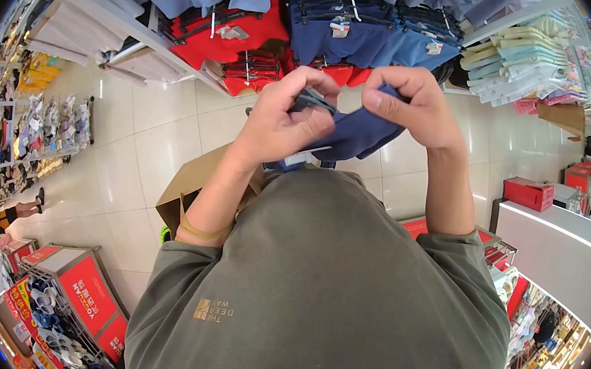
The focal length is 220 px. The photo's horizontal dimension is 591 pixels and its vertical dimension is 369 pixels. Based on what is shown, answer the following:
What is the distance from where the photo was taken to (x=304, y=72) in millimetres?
197

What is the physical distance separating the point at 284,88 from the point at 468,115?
6.377ft

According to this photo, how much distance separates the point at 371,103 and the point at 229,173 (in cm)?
18.0

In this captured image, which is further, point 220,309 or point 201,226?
point 201,226

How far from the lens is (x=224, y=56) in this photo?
706mm

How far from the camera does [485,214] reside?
159.6 centimetres

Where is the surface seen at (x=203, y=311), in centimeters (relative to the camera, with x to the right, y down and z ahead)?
(-8.6, 11.9, 16.7)

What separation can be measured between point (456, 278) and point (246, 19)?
757 millimetres

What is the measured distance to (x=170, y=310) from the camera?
7.00 inches

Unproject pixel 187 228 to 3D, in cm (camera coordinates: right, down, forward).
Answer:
(-16.2, 6.6, 29.7)

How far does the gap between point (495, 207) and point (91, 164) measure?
13.327 feet

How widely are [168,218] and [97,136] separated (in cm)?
192.5

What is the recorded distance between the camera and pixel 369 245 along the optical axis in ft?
0.71

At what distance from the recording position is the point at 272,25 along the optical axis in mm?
584

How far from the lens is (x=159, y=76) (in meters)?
0.75

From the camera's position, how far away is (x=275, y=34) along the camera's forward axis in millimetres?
648

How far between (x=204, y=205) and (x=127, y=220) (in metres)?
1.94

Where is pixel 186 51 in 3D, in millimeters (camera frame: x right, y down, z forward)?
(-353, -432, 552)

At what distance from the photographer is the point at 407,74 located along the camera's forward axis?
6.49 inches
